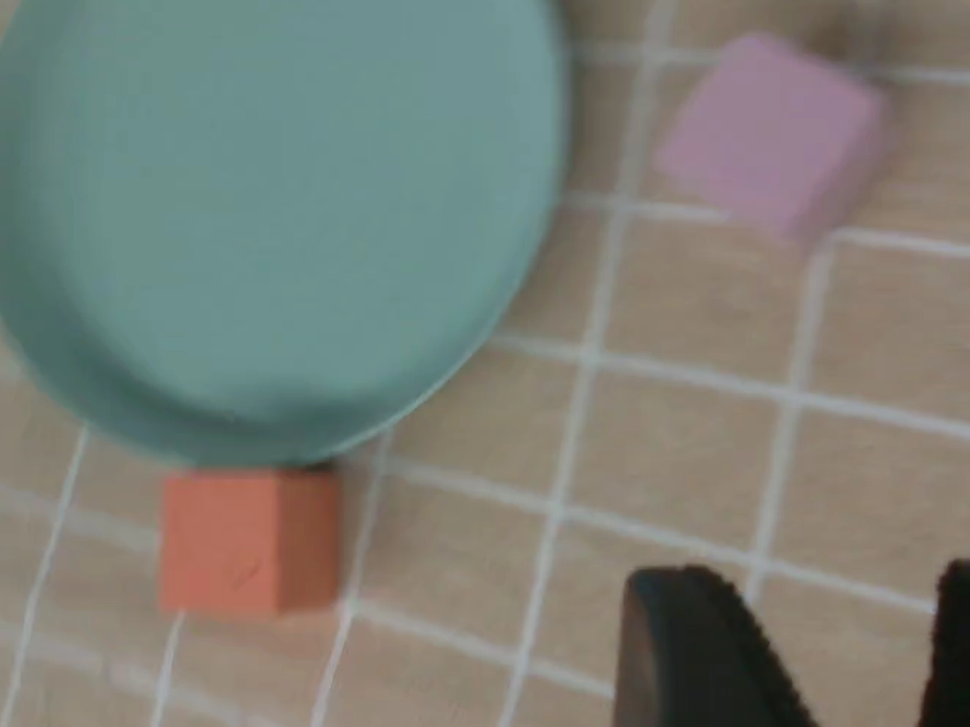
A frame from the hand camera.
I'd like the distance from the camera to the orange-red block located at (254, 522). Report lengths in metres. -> 0.334 m
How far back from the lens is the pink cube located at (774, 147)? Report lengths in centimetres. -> 29.1 cm
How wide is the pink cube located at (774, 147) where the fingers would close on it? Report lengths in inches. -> 1.7 in
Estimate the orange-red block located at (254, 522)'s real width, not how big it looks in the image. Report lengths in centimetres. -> 4.7 cm
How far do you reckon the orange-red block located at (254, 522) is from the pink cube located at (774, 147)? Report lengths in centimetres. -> 14.9 cm
